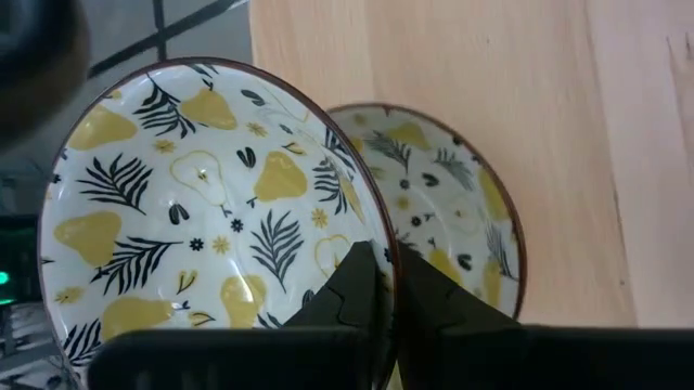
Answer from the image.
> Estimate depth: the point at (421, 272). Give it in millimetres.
82 mm
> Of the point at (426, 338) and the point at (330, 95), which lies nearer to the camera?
The point at (426, 338)
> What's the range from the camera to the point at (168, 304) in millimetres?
149 mm
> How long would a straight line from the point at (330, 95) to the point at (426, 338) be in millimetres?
188 mm
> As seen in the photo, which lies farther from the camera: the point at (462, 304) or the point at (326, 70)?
The point at (326, 70)
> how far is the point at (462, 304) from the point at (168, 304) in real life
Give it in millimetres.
131 mm
